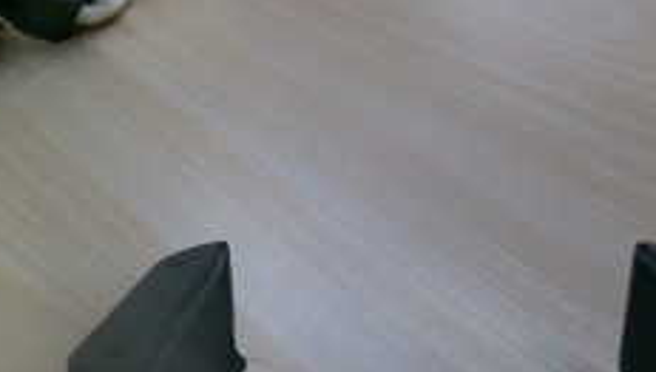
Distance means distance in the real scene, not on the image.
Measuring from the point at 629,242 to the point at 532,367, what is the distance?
0.120 ft

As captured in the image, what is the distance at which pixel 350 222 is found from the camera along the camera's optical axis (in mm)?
147

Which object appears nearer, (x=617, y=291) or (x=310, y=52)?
(x=617, y=291)

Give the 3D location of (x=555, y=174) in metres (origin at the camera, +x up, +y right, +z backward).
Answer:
(0.003, 0.054, -0.144)

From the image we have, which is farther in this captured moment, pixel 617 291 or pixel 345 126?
pixel 345 126

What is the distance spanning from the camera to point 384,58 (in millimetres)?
179

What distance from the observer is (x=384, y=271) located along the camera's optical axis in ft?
0.449

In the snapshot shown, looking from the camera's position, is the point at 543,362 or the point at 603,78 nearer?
the point at 543,362

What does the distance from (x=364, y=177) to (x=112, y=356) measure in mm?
96

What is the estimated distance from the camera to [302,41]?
190 millimetres

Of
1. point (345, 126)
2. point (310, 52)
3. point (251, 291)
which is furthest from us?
point (310, 52)

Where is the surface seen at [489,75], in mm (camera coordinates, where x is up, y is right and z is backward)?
(30, 44, -167)

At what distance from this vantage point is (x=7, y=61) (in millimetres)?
213

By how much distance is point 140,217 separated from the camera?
0.160 metres

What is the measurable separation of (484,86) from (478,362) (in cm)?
7.8

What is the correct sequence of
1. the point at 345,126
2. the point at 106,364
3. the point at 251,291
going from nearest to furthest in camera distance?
the point at 106,364 < the point at 251,291 < the point at 345,126

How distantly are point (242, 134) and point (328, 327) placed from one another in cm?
6.4

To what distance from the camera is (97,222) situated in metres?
0.162

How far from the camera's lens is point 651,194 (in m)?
0.135

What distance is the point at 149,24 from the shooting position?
0.683 feet

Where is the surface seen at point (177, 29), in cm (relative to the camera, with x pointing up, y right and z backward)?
(4.9, -4.7, -20.4)

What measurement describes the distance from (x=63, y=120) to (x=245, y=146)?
0.059m

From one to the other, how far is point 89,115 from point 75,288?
0.059m
